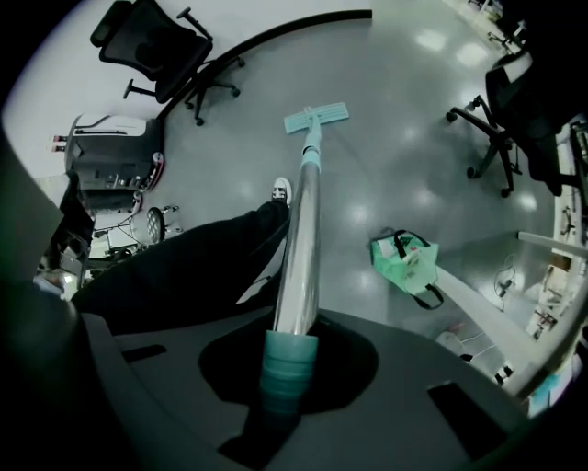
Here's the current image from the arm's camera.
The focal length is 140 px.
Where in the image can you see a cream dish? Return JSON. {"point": null}
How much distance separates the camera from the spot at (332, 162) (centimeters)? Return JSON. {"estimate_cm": 68.5}
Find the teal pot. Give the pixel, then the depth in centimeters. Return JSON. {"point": null, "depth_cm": null}
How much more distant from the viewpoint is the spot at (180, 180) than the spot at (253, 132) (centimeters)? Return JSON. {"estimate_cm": 26.5}
